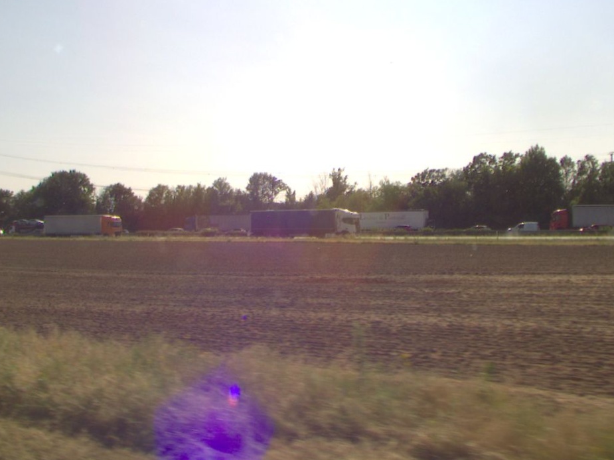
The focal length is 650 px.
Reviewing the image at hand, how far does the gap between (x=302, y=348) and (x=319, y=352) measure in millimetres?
378

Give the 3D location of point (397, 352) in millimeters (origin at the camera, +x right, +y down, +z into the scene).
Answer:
(1292, 1712, 9558)

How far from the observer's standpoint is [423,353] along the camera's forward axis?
368 inches

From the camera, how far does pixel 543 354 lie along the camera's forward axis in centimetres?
951

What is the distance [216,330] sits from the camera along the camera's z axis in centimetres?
1198

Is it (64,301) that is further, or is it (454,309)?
(64,301)

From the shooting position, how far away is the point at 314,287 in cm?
2097

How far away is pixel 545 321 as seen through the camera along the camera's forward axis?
40.4 feet

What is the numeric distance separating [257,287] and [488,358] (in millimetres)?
13227

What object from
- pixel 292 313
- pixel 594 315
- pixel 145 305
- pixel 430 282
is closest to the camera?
pixel 594 315

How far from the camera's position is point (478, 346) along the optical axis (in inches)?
395

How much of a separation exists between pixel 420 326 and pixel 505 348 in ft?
6.89

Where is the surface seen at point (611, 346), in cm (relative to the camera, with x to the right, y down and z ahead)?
(440, 163, 984)

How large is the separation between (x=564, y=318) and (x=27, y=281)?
2208cm

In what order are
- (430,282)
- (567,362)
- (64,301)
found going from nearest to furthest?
(567,362), (64,301), (430,282)

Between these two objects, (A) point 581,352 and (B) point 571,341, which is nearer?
(A) point 581,352

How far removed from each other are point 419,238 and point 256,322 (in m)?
65.7

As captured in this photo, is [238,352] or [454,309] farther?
[454,309]

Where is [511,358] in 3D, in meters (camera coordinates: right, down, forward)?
(2.73, 1.66, 9.00)

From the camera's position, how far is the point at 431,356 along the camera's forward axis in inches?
366

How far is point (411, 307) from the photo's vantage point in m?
14.7

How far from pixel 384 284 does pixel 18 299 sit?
1159 cm

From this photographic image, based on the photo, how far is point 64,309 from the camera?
51.9 feet
